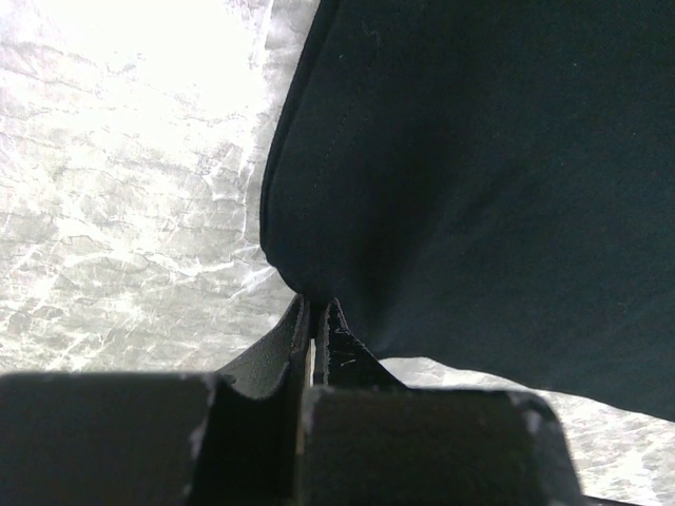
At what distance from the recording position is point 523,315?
175 millimetres

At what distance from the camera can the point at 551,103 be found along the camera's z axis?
0.115m

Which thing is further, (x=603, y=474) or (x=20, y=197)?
(x=603, y=474)

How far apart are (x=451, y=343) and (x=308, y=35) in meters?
0.138

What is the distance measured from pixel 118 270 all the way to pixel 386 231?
0.330 ft

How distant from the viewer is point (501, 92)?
0.112 meters

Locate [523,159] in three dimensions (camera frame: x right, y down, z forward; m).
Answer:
(0.058, -0.030, 0.126)

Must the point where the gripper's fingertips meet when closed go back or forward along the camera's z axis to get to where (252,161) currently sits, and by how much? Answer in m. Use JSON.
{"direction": "back", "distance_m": 0.022}

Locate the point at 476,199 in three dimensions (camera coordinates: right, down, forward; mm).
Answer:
(46, -18, 135)

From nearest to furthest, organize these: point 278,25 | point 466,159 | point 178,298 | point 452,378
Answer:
point 278,25 < point 466,159 < point 178,298 < point 452,378

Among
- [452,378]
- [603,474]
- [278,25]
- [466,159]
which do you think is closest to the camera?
[278,25]

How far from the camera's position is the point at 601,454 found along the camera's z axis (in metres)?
0.268

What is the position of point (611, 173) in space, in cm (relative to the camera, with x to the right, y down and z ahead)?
(8.8, -2.6, 13.1)

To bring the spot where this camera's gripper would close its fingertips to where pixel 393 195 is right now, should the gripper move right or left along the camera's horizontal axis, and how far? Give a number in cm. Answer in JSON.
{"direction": "right", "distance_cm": 2.5}

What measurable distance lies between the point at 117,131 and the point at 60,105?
0.050ft

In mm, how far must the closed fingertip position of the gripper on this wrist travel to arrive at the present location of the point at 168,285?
60

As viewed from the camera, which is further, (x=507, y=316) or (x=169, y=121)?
(x=507, y=316)

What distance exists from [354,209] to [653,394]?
20.3 cm

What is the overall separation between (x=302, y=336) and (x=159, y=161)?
71 millimetres

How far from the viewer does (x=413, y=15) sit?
0.100 m

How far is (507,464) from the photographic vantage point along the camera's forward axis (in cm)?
2.9

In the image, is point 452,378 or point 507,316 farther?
point 452,378

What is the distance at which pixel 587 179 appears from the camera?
0.434 feet

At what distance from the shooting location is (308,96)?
0.113m

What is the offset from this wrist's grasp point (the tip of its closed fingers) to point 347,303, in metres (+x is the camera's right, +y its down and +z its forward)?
(0.010, 0.001, 0.011)

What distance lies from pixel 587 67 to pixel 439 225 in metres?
0.060

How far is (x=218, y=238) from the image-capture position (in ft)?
0.478
